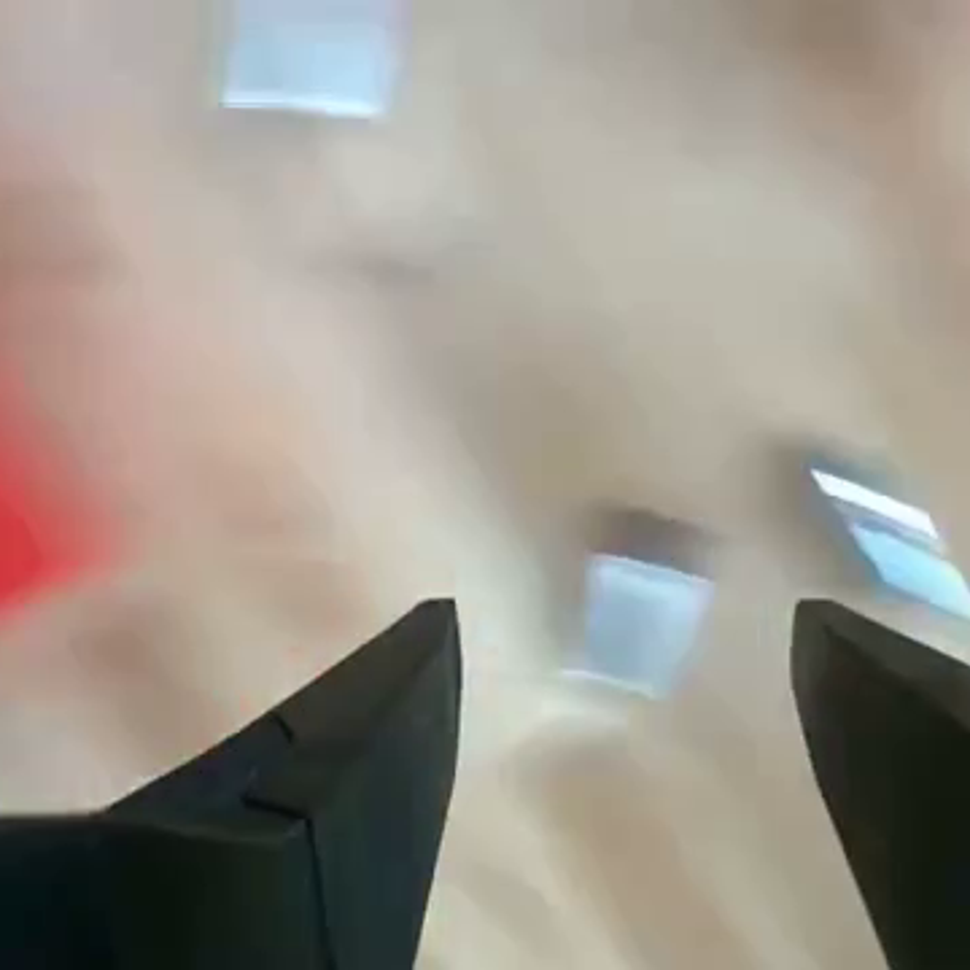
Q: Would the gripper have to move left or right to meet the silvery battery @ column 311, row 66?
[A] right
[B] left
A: B
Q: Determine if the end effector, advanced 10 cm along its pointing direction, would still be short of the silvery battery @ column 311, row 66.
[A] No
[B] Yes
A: B
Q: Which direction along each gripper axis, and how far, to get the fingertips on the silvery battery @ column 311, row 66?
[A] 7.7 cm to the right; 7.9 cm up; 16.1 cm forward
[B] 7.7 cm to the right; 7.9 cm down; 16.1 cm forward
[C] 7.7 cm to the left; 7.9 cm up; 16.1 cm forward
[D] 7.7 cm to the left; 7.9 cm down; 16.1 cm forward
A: C
